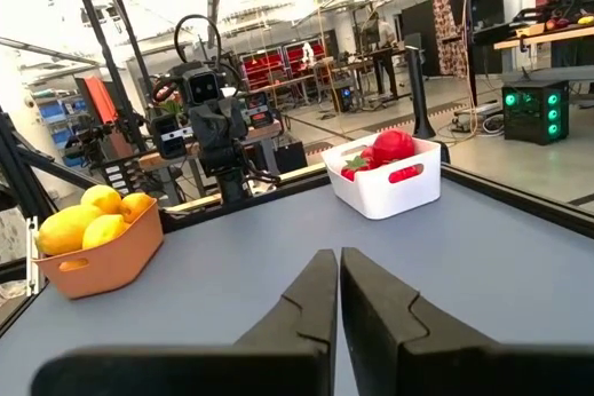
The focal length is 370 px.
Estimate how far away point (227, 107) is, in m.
0.563
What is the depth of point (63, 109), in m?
3.863
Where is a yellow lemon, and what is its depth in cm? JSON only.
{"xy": [101, 196], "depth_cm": 66.0}
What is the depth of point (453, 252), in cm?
41.8
